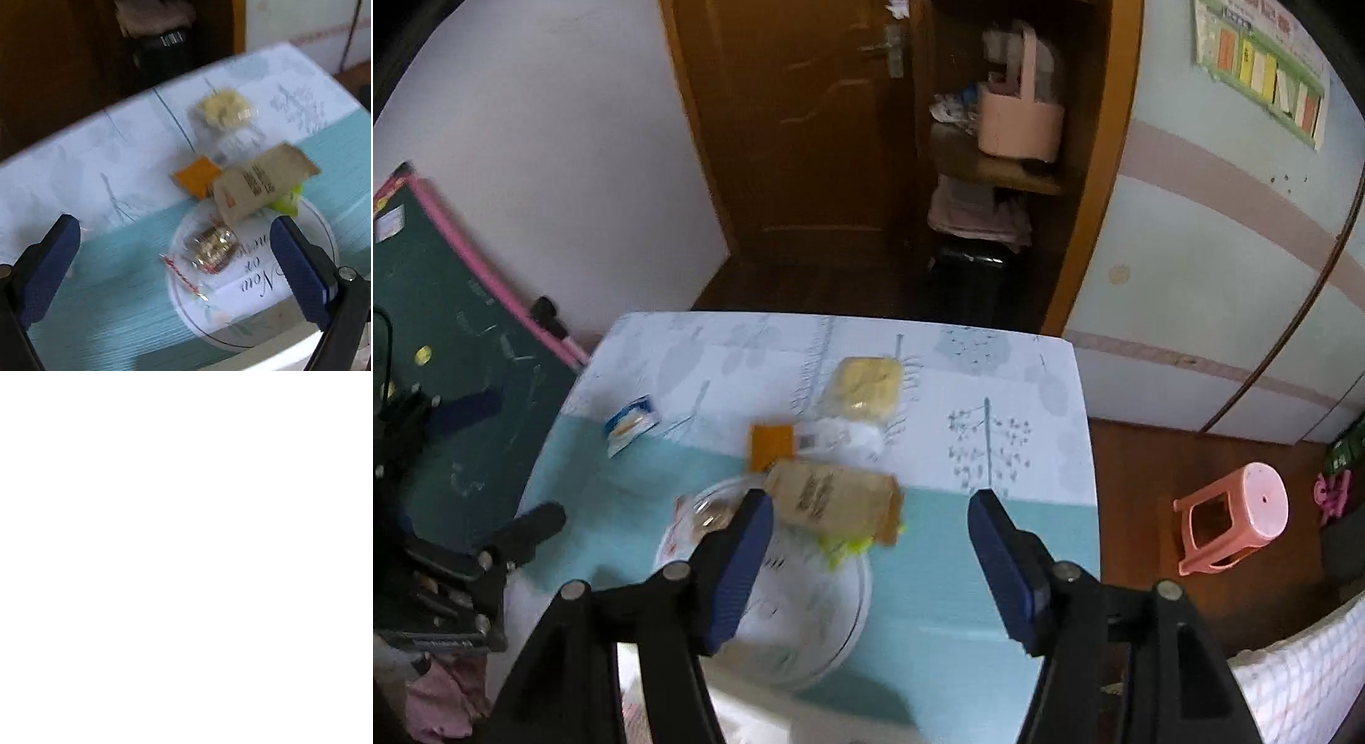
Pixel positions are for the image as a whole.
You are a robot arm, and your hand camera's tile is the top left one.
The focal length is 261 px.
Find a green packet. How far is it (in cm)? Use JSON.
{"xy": [288, 200], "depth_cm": 27.3}
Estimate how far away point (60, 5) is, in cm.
102.4
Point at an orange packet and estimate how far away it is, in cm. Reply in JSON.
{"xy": [197, 175], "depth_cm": 30.8}
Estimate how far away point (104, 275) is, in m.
0.27
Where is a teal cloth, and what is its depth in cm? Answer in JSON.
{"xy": [106, 306], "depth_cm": 25.0}
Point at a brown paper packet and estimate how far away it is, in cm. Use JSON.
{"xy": [261, 183], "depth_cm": 28.0}
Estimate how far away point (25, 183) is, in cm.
36.3
